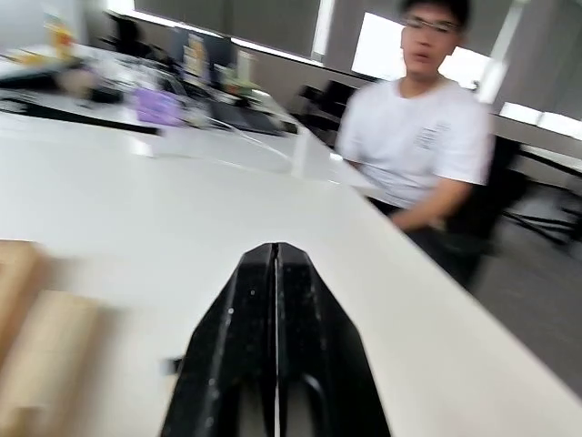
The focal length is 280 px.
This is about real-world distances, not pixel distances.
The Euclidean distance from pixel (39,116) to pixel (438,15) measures 102.8 cm.
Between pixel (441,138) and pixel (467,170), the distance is 12.8 cm.
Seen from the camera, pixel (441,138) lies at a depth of 87.2 cm.
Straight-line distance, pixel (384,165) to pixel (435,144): 16.6 cm.
